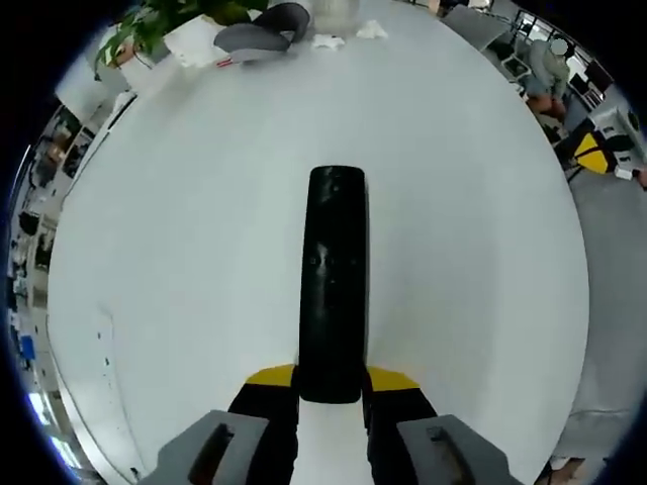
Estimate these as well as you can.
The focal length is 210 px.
the spot at pixel (302, 302) camera depth: 11.7 cm.
the white round table at pixel (182, 222) ↔ the long black remote control at pixel (334, 273) distance: 14.1 cm.
nearer item, the white round table at pixel (182, 222) vs the spot at pixel (486, 315): The spot at pixel (486, 315).
